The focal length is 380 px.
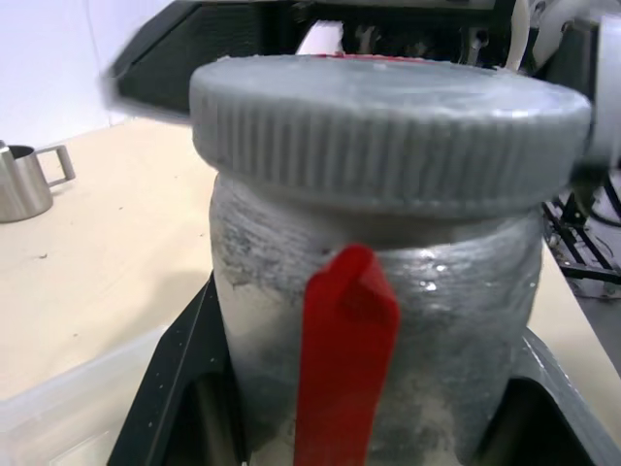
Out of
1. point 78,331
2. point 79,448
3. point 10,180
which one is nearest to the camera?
point 79,448

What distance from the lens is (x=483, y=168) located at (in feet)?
0.169

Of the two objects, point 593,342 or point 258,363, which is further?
point 593,342

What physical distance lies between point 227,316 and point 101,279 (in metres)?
0.341

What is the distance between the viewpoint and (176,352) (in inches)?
2.45

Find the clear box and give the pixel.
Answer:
(78, 387)

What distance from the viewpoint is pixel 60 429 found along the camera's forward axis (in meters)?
0.224

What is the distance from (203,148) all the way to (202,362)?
0.034 meters

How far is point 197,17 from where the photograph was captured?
0.279ft

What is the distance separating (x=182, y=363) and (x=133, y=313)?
0.925 ft

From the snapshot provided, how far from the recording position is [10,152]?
0.389 meters

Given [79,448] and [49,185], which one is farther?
[49,185]

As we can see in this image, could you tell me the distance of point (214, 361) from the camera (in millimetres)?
60

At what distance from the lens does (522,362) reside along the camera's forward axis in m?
0.063

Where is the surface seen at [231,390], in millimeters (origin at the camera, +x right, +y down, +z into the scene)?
(-13, 25, 62)

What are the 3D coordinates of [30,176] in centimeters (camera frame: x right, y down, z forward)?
(-30.5, -6.3, 40.9)

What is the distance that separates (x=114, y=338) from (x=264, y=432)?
0.268m

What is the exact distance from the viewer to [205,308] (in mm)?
70
